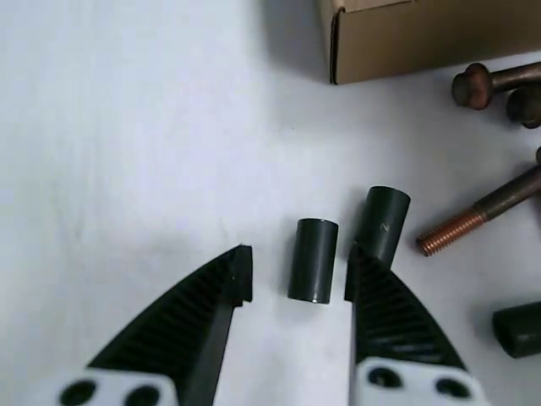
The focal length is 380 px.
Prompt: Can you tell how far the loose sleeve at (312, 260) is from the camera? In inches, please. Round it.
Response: 6 inches

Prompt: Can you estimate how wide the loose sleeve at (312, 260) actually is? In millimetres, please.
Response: 17 millimetres

